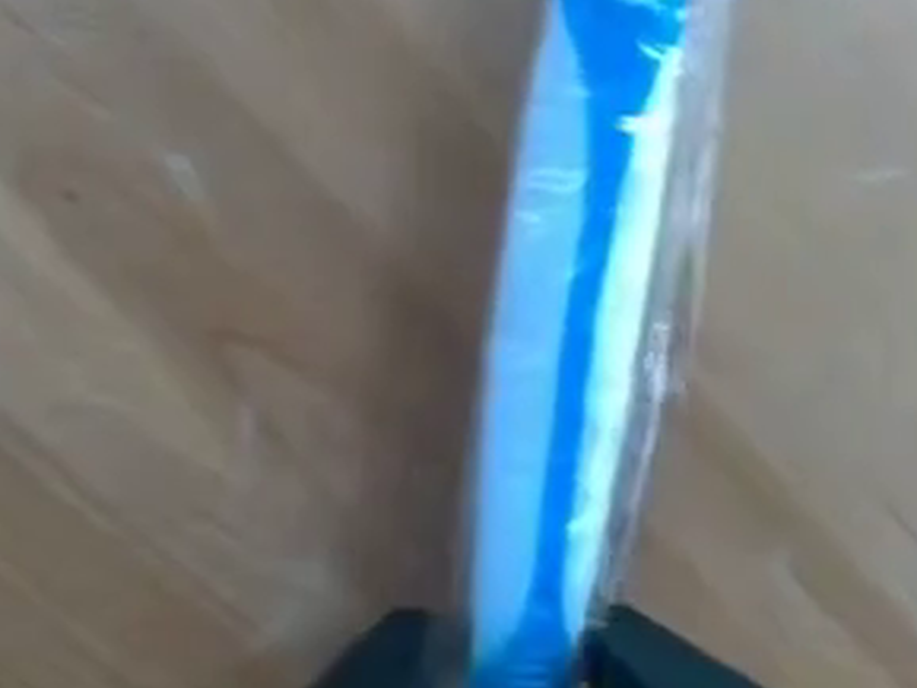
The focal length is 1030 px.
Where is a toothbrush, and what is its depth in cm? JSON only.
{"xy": [607, 68], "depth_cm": 8.4}
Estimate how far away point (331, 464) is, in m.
0.107
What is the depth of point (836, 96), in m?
0.103
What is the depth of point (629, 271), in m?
0.088
